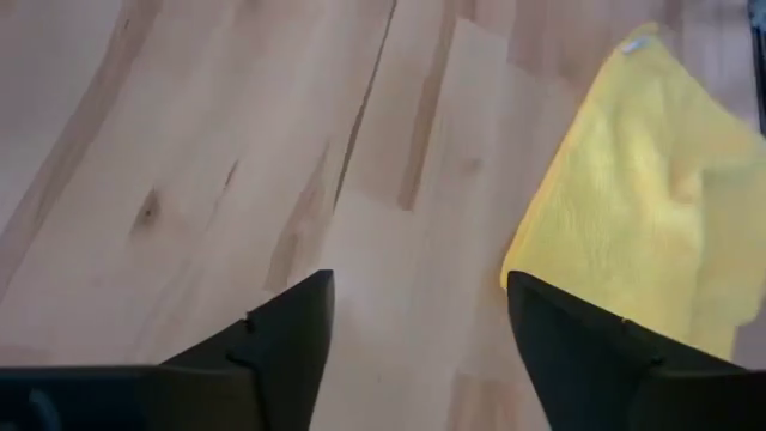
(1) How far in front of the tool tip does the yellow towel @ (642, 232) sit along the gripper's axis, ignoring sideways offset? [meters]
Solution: 0.162 m.
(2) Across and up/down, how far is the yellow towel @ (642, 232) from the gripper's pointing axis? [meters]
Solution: Right by 0.174 m, down by 0.049 m.
